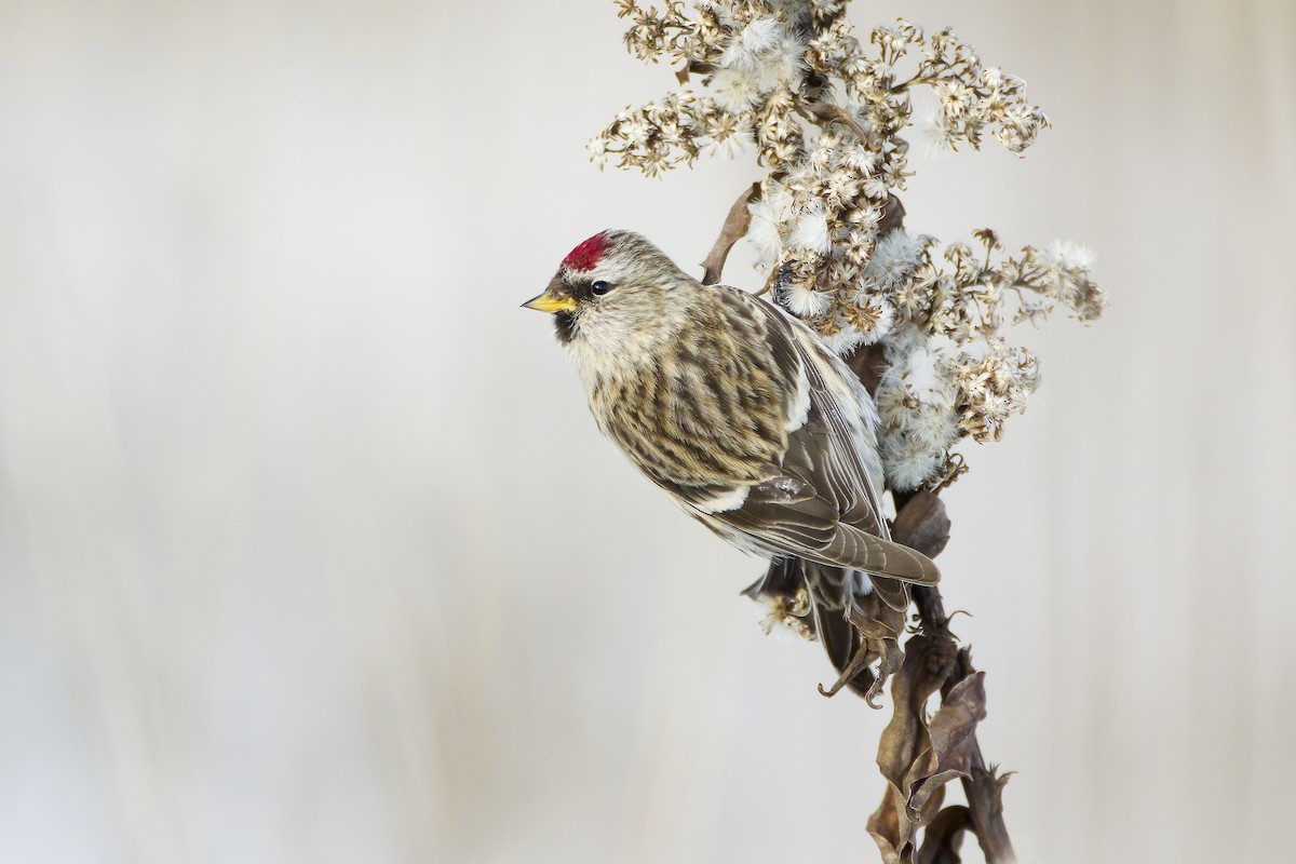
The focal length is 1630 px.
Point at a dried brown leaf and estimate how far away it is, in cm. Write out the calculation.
Location: (950, 740)
Endpoints: (918, 809), (981, 673)
Apparent size = √((981 - 918)² + (809 - 673)²) = 150 px
True size ≈ 2.9 cm
Depth = focal length × true size / apparent size = 1630 × 2.9 / 150 = 31.5 cm
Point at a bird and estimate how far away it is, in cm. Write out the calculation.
Location: (737, 423)
Endpoints: (572, 248), (903, 606)
Apparent size = √((903 - 572)² + (606 - 248)²) = 488 px
True size ≈ 11.3 cm
Depth = focal length × true size / apparent size = 1630 × 11.3 / 488 = 37.7 cm
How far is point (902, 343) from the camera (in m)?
0.337
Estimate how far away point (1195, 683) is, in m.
0.524
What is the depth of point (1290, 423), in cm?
52.4
